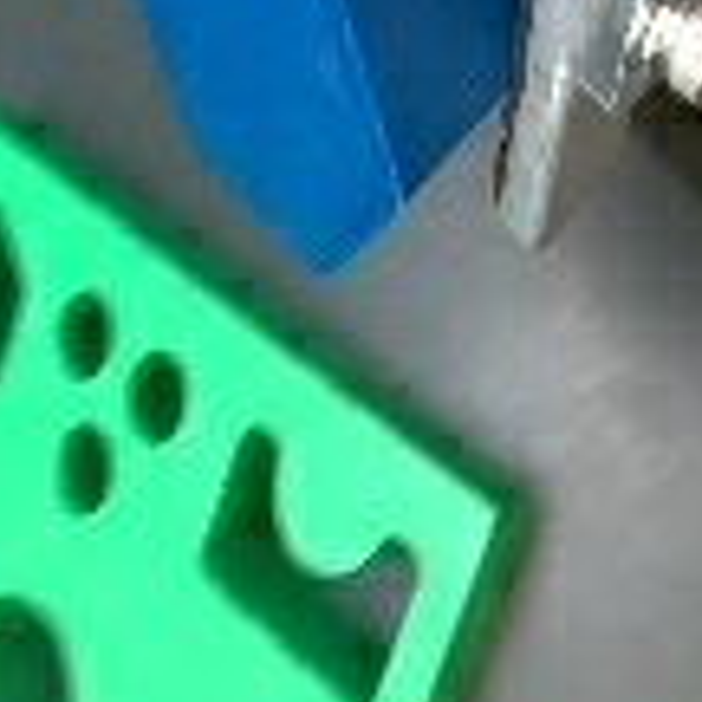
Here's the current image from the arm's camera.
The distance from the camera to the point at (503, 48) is 0.130 m.
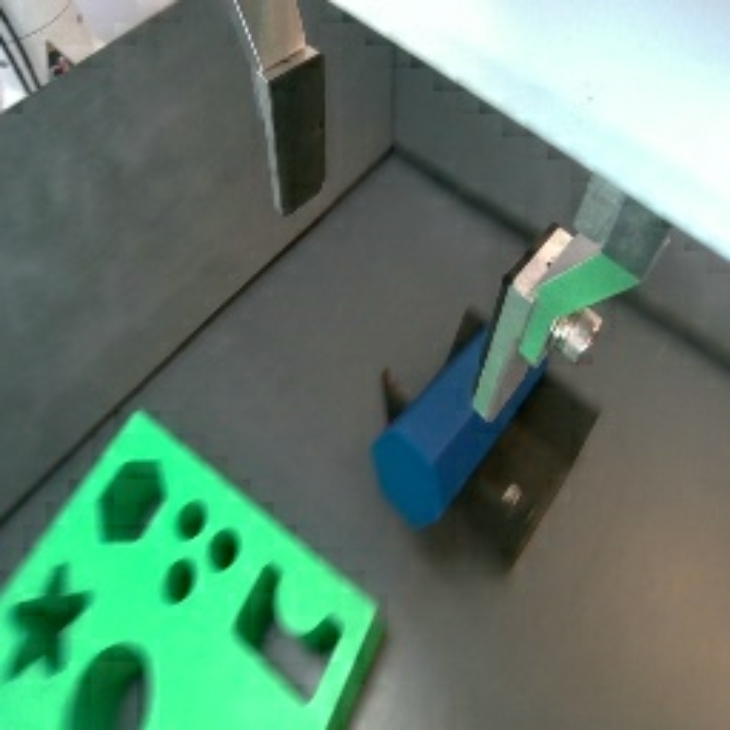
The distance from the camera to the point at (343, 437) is 0.383 m.
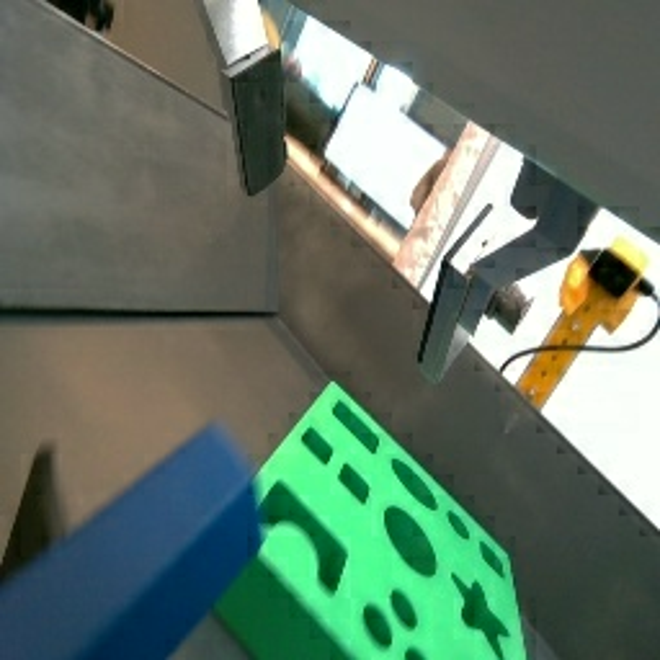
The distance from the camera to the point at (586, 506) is 0.447 m.
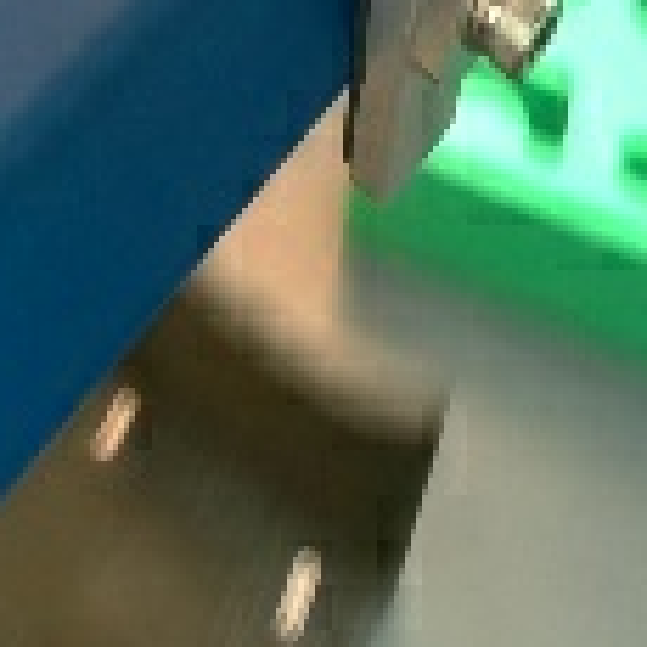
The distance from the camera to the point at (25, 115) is 0.091 m.
